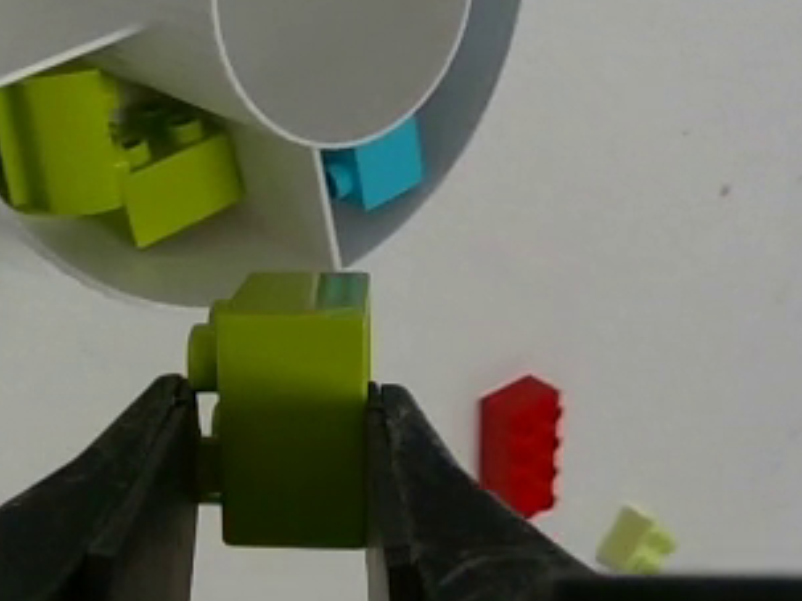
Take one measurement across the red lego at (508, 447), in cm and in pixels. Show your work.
Real size ≈ 3.5 cm
Endpoints: (480, 447), (557, 447)
Size in pixels = 557 − 480 = 77 px
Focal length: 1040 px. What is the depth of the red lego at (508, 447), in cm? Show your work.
Distance from the camera = focal length × real size ÷ size in pixels = 1040 × 3.5 ÷ 77 = 47.3 cm
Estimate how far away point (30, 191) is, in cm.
22.9
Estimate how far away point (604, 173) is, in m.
0.457
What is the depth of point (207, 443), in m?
0.146
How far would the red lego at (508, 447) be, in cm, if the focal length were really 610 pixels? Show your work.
Distance from the camera = focal length × real size ÷ size in pixels = 610 × 3.5 ÷ 77 = 27.7 cm
